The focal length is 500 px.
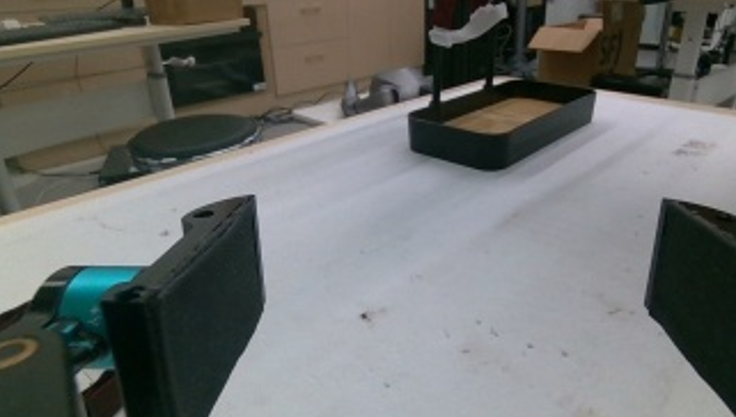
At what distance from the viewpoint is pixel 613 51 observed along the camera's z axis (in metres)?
2.228

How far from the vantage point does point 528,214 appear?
0.316 m

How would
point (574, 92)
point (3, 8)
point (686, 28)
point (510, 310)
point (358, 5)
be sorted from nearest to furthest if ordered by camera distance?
point (510, 310) → point (574, 92) → point (686, 28) → point (3, 8) → point (358, 5)

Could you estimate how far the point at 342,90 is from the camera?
10.626 feet

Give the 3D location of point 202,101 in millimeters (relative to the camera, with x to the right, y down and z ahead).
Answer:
(-874, -570, 2716)

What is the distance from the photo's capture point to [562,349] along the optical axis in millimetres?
205

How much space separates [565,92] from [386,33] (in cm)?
299.8

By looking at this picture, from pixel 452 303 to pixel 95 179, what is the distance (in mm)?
2242

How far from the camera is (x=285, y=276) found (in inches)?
10.57

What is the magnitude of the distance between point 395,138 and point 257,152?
0.125 m

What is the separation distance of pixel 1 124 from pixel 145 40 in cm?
56.8

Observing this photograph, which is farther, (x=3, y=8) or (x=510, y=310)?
(x=3, y=8)

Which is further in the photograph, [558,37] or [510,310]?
[558,37]

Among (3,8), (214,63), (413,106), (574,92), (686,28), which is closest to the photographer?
(574,92)

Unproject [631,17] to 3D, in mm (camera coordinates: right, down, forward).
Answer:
(1218, -885, 2188)

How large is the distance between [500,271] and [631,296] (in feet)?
0.212

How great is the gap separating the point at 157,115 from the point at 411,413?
1988 millimetres

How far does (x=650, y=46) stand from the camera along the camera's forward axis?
3.660 metres

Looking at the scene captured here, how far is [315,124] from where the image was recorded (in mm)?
2734

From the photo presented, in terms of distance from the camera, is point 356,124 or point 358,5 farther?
point 358,5

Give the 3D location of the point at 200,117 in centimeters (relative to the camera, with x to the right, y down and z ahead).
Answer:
(-45.1, -24.7, 138.5)

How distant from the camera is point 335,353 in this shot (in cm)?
21.2

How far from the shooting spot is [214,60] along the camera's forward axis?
268.6 centimetres
